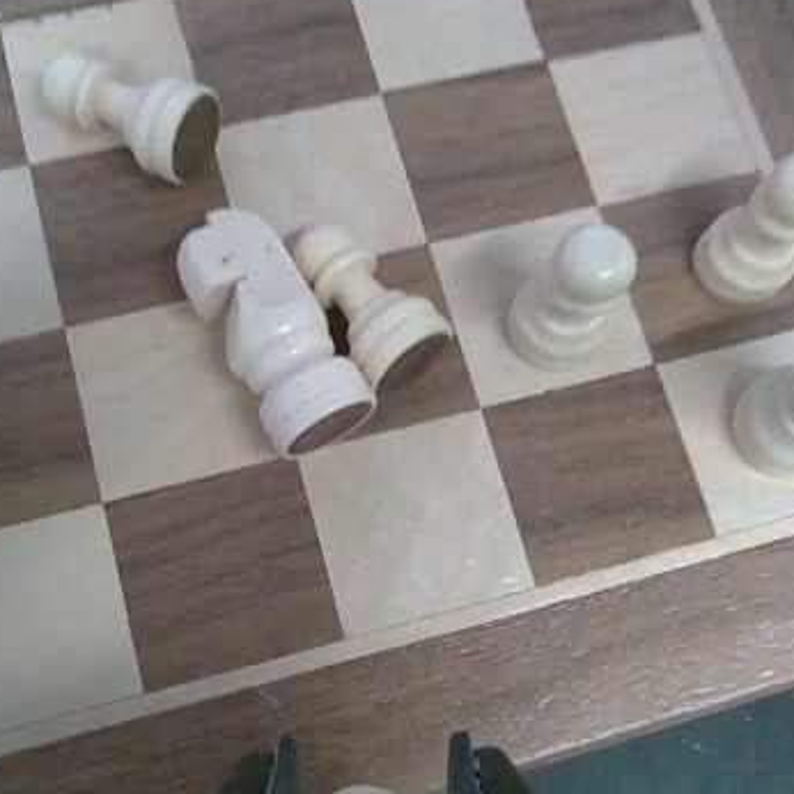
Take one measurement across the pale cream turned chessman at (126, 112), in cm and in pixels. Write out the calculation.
Actual size ≈ 2.9 cm
Opposite edges: (42, 85), (214, 142)
Apparent size = sqrt((214 - 42)^2 + (142 - 85)^2) = 181 px
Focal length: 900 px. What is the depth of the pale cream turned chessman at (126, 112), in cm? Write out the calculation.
Distance = focal length * actual size / apparent size = 900 * 2.9 / 181 = 14.4 cm
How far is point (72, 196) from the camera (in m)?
0.148
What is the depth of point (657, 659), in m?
0.138
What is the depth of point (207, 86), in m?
0.154
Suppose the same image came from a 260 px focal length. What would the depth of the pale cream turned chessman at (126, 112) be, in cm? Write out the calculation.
Distance = focal length * actual size / apparent size = 260 * 2.9 / 181 = 4.2 cm
